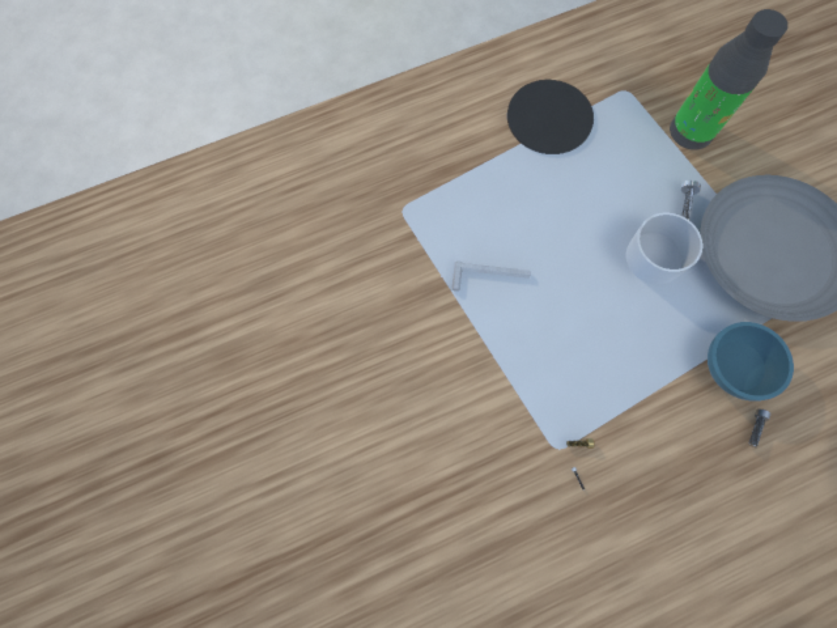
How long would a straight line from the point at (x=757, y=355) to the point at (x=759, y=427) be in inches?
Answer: approximately 3 inches
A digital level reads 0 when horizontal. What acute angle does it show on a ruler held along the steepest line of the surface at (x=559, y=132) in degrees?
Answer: approximately 0°
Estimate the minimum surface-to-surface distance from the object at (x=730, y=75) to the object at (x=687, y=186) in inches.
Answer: approximately 2 inches
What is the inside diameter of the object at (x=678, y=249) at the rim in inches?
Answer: approximately 2 inches
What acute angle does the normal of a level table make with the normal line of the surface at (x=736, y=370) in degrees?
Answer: approximately 0°
